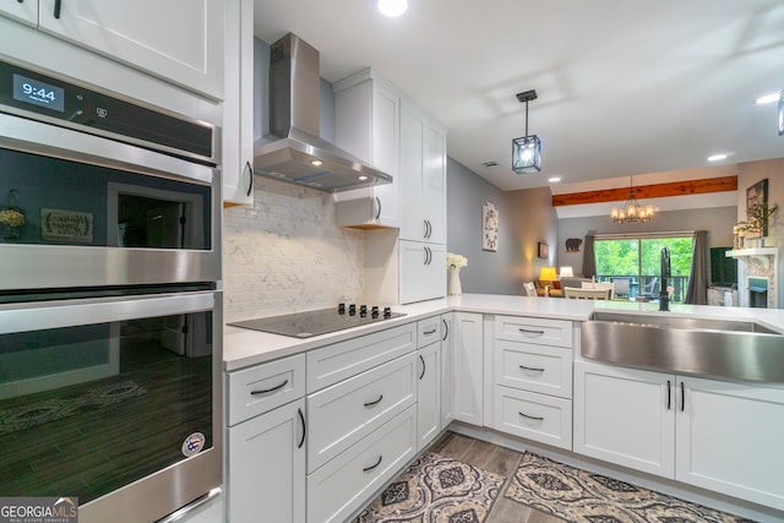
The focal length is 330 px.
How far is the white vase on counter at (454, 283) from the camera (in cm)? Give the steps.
Edge pixels: (453, 266), (454, 295)
True span: about 28.8 cm
Apparent span = sqrt((454 - 453)^2 + (295 - 266)^2) = 29 px
Depth = focal length * true span / apparent span = 330 * 28.8 / 29 = 327.7 cm
